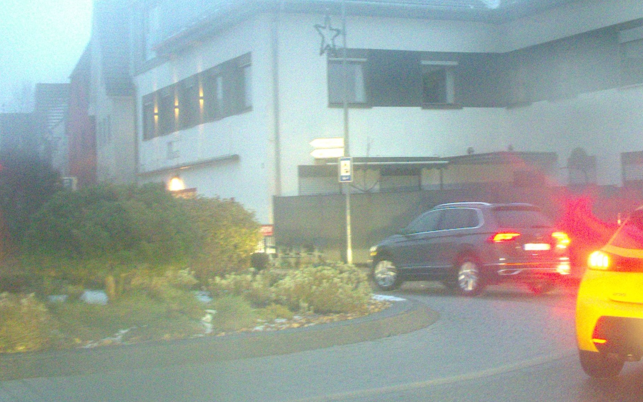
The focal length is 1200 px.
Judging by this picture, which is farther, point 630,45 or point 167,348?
point 630,45

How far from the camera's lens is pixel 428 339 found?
12.0 metres

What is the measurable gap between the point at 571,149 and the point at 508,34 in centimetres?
485

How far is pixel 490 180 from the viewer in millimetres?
36915

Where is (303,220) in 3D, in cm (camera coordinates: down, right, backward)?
(54, -51, -3354)

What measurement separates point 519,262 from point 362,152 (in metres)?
11.8

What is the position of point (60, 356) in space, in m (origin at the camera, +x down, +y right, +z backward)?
(1.26, -2.12, -9.80)

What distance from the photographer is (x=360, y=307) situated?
13.4 metres

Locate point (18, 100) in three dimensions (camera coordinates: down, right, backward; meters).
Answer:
(-4.83, -14.73, -58.47)

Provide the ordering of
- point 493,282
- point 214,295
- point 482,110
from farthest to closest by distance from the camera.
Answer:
1. point 482,110
2. point 493,282
3. point 214,295

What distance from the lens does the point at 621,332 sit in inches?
336

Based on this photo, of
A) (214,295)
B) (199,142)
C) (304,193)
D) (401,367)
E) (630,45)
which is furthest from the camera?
(199,142)

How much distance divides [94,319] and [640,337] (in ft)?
16.2

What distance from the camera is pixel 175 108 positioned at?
44.7 m

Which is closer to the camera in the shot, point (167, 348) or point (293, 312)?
point (167, 348)

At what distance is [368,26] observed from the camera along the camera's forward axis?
35400 mm

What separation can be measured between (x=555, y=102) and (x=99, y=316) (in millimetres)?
26120

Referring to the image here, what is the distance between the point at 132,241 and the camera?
447 inches

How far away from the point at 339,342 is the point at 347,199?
20.7 meters

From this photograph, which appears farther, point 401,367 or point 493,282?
point 493,282

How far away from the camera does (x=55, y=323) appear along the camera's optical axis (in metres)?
10.1

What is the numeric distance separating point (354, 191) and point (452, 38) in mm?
7392

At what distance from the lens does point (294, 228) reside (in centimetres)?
3385
